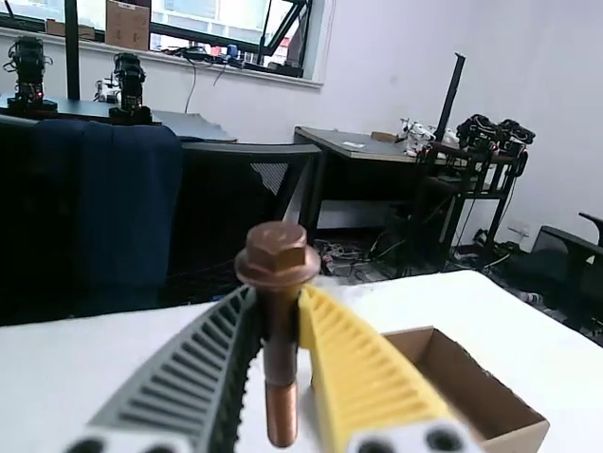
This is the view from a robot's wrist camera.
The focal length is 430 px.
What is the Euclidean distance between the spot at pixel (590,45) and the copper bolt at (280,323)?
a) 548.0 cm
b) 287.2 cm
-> b) 287.2 cm
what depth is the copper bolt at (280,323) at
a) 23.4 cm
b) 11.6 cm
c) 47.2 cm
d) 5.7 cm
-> b) 11.6 cm
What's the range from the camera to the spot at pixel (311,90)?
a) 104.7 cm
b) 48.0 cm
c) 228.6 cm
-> c) 228.6 cm
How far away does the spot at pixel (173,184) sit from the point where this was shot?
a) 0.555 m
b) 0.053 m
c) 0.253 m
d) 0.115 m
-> a) 0.555 m
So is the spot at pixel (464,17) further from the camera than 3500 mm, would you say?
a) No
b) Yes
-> a) No
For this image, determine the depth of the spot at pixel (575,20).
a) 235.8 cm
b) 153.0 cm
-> a) 235.8 cm
